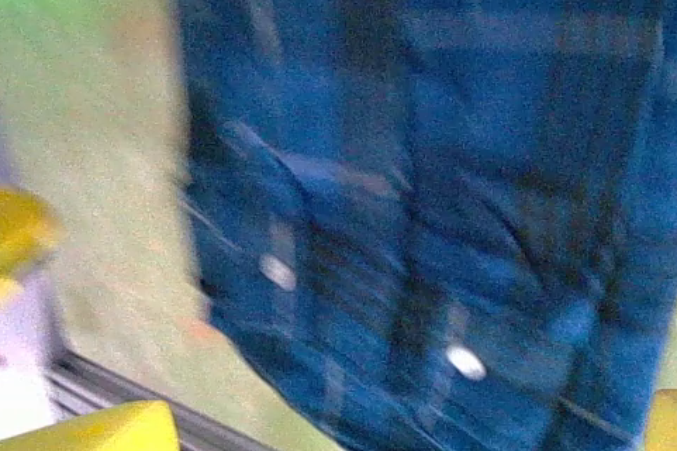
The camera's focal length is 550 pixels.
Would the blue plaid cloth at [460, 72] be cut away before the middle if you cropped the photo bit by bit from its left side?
no

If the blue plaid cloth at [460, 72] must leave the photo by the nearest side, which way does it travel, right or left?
right

